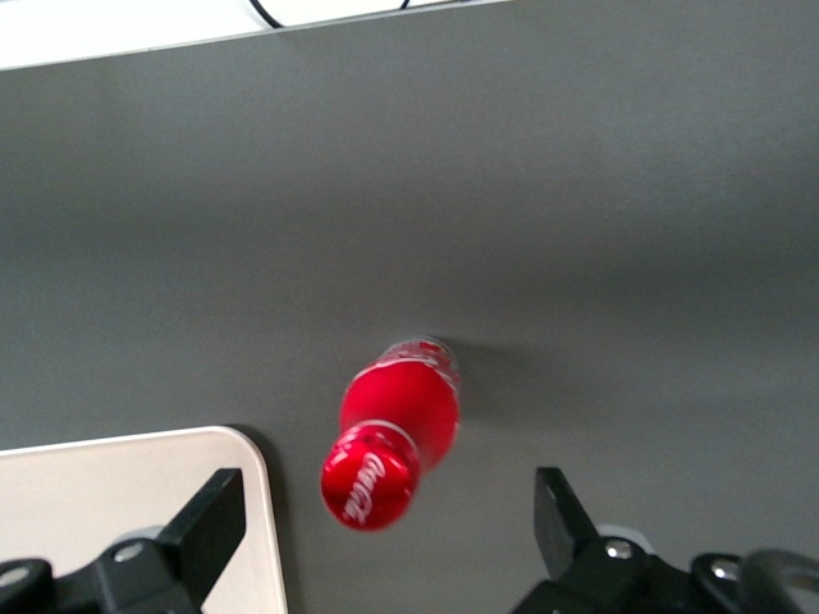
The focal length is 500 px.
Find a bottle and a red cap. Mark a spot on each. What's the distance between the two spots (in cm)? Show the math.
Bottle: at (399, 406), depth ≈ 16.6 cm
Red cap: at (371, 473), depth ≈ 13.1 cm
Difference across the image ≈ 1.3 cm
Depth difference = 16.6 − 13.1 = 3.5 cm
Distance = √(difference across the image² + depth difference²) = √(1.3² + 3.5²) = 3.7 cm
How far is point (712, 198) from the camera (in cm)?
29.9
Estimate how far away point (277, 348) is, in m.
0.32
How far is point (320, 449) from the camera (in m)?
0.32
